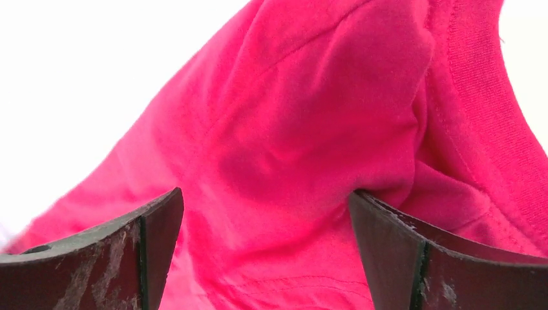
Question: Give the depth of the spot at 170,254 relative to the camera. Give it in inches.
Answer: ~5.0 inches

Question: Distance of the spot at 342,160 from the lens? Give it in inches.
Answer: ~5.4 inches

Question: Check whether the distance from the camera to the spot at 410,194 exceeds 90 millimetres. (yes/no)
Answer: yes

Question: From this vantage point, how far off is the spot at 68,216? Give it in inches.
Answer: ~10.9 inches

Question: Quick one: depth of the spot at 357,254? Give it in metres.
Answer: ~0.145 metres

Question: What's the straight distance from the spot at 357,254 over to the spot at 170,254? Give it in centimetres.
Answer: ~9.3 centimetres

